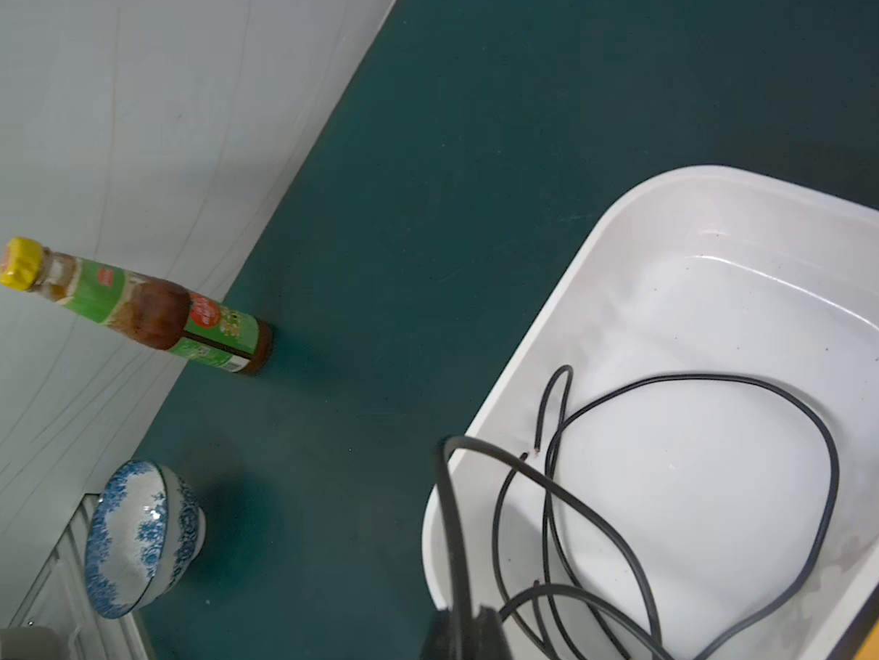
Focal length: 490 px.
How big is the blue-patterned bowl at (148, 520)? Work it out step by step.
True size ~ 12.3 cm
Edges: (93, 607), (178, 479)
Apparent size = sqrt((178 - 93)**2 + (607 - 479)**2) = 154 px
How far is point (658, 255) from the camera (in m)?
0.282
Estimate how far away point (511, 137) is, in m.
0.386
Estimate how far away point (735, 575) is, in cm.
23.8
